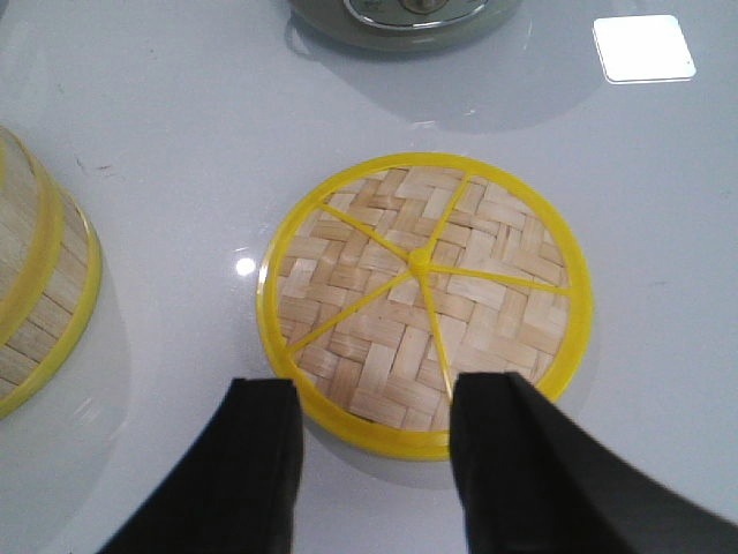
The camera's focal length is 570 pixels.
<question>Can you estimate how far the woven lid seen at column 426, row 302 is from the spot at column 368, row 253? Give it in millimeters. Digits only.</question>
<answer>53</answer>
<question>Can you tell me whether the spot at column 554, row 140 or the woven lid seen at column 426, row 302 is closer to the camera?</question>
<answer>woven lid seen at column 426, row 302</answer>
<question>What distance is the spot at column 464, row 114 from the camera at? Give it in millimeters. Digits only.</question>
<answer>475</answer>
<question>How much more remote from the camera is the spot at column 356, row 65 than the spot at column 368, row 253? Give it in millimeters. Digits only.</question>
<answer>135</answer>
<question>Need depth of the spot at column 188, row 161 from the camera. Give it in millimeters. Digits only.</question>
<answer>467</answer>
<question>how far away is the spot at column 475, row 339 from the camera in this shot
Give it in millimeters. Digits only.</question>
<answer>346</answer>
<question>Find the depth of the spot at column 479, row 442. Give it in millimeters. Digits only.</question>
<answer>89</answer>
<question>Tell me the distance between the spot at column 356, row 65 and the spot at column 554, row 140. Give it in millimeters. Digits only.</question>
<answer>185</answer>
